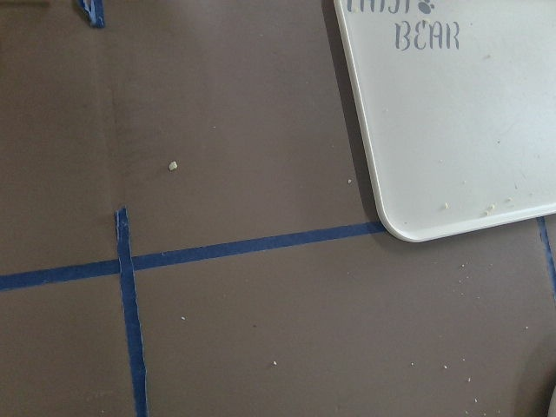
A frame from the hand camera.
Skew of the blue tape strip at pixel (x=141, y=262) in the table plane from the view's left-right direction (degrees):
9
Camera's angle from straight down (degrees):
21
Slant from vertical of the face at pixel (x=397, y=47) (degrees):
90
